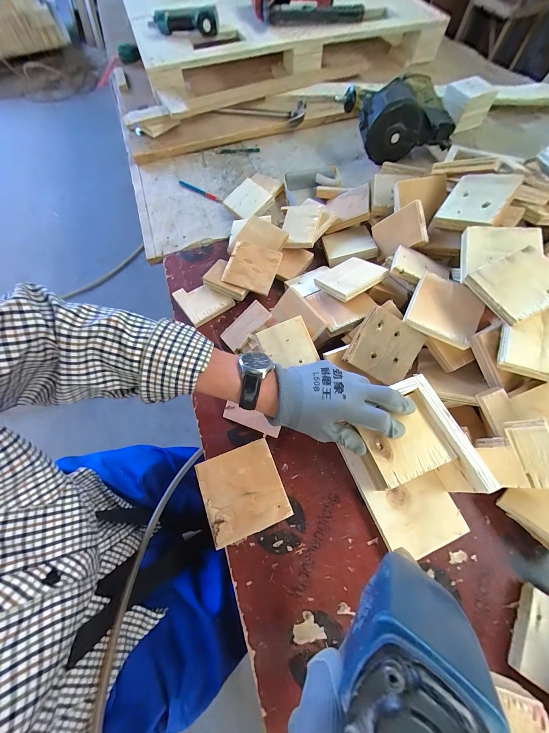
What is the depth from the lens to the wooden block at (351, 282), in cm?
44.1
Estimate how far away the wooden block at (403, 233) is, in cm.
46.5
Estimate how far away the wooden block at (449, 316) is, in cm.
36.6
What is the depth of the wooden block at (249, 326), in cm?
43.5
